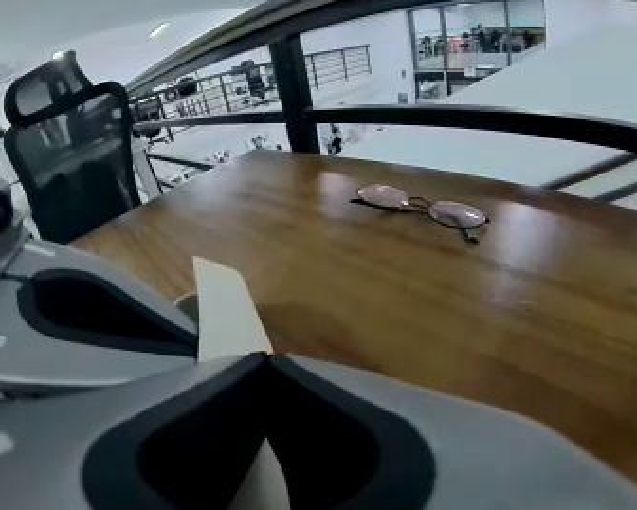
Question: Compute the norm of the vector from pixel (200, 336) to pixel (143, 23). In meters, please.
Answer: About 5.157 meters apart.

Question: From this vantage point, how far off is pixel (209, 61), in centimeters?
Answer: Roughly 62.0 centimeters from the viewpoint.

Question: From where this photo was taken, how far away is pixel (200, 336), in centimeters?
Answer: Pixel (200, 336) sits about 12.1 centimeters away.

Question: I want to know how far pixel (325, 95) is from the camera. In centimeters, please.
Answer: Around 520.6 centimeters.

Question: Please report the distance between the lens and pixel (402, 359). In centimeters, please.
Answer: Somewhere near 17.3 centimeters.

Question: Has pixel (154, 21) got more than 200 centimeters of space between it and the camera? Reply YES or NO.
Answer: YES

